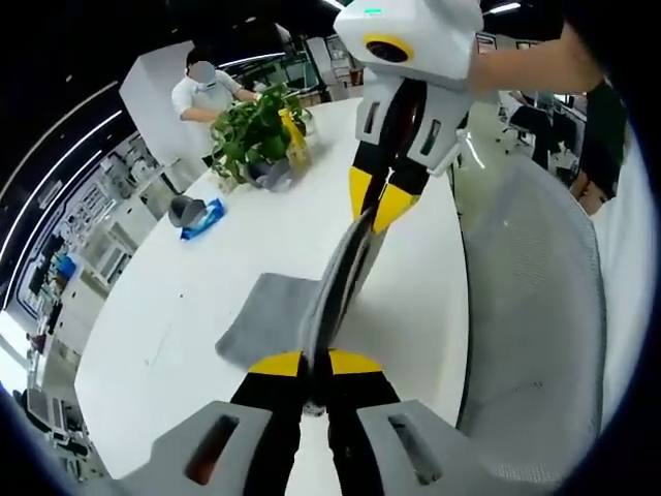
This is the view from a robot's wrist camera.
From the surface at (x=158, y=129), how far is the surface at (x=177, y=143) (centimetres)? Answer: 51
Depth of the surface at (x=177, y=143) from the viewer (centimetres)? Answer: 235
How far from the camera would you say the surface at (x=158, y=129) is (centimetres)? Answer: 222
